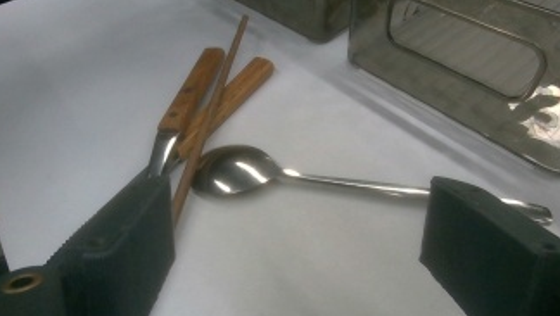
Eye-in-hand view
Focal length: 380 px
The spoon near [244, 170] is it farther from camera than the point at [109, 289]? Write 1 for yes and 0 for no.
1
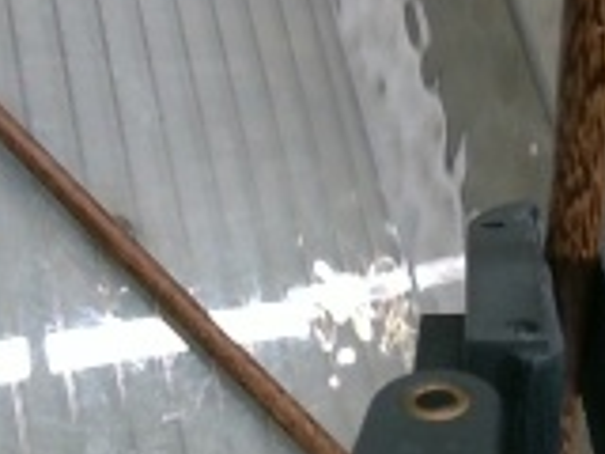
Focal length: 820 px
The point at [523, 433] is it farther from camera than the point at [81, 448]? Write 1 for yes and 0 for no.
0
